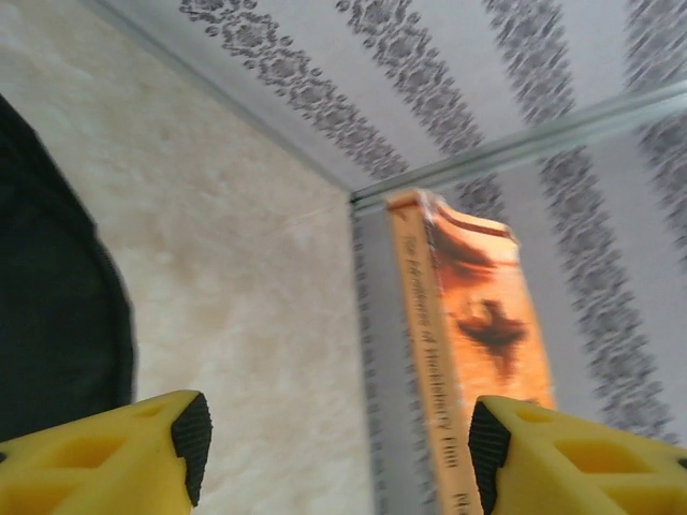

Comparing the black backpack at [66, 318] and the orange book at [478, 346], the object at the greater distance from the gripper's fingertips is the black backpack.
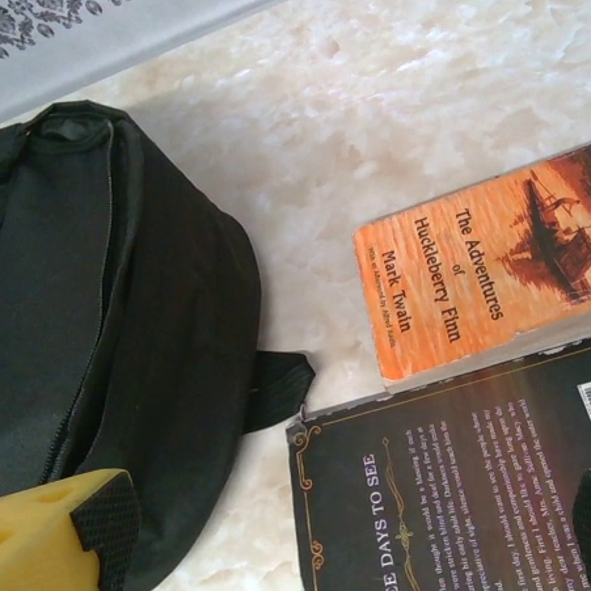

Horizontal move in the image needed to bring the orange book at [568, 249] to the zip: left.
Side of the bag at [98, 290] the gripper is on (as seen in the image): right
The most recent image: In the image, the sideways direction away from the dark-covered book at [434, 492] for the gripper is left.
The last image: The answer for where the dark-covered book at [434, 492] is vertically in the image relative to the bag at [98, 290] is down.
